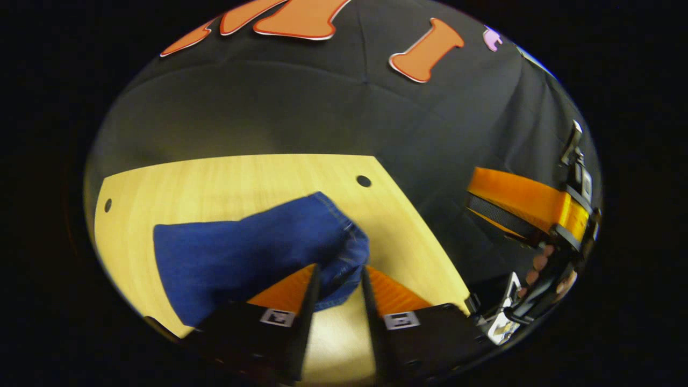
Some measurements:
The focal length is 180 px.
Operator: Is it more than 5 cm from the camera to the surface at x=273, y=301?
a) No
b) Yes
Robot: b) Yes
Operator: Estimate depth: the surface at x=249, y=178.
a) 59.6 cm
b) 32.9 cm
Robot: b) 32.9 cm
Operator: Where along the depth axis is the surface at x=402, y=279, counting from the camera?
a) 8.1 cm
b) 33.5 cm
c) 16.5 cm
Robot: b) 33.5 cm
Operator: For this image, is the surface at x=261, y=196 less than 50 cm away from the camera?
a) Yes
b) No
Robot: a) Yes
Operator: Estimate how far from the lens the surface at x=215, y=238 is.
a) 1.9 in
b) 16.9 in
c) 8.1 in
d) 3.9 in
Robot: c) 8.1 in
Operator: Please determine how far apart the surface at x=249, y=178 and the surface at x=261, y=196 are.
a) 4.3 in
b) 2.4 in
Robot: b) 2.4 in
